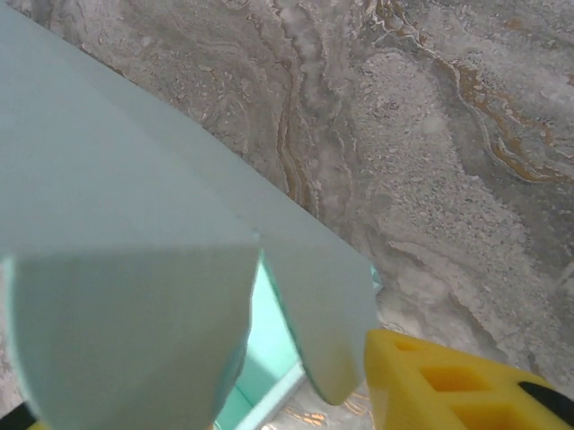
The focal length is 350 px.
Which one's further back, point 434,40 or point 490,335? point 434,40
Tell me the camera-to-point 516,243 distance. about 7 inches
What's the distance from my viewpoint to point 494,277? about 7 inches
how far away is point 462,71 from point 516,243 about 4 inches
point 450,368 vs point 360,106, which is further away point 360,106
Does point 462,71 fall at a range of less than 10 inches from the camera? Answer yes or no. yes
